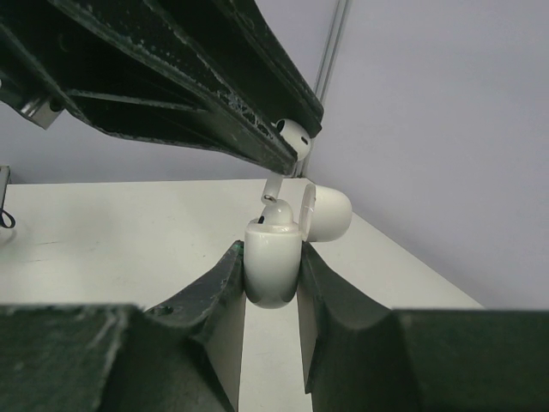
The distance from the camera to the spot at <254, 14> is 10.2cm.
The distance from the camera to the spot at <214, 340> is 6.4cm.
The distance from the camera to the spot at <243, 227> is 65.4cm.
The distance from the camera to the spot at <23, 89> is 11.4cm.
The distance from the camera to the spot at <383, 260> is 65.7cm.
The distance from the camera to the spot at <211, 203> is 71.0cm.
